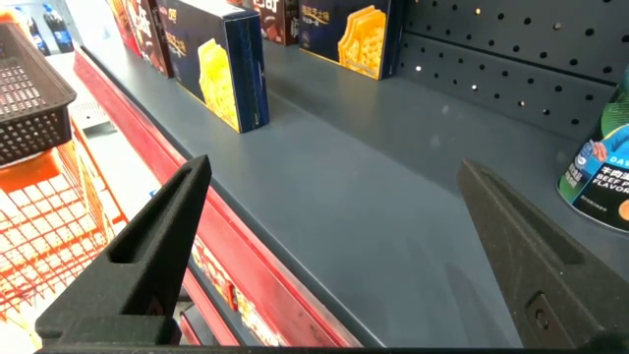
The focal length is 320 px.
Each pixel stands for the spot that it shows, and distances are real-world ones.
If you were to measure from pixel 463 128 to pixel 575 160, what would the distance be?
0.101 meters

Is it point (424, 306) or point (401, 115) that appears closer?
point (424, 306)

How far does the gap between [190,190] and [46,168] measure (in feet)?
1.649

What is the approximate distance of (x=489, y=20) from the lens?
353mm

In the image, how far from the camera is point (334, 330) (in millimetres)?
174

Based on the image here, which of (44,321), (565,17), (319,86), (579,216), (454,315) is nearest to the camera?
(44,321)

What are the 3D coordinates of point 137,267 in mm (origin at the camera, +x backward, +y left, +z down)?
(-73, 41, 21)

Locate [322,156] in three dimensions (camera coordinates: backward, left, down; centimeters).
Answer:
(-29.3, -0.8, -1.8)

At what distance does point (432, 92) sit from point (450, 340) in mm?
307

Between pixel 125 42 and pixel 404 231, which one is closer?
pixel 404 231

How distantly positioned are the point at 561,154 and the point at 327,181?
22.1cm

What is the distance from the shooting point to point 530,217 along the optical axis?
0.298 ft

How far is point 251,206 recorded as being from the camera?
0.798 feet

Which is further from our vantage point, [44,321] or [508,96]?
[508,96]

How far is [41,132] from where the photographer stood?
37.9 centimetres

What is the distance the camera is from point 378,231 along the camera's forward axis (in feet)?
0.744

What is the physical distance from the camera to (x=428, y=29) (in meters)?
0.405

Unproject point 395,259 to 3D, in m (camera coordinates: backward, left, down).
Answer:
(-0.209, -0.053, 0.053)

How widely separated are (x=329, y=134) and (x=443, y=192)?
0.122 metres

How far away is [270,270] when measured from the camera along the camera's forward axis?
0.208 metres

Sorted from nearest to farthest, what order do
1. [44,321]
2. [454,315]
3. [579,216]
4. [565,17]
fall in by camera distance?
[44,321] < [454,315] < [579,216] < [565,17]

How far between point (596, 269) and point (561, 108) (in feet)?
1.142

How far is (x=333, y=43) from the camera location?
1.493ft
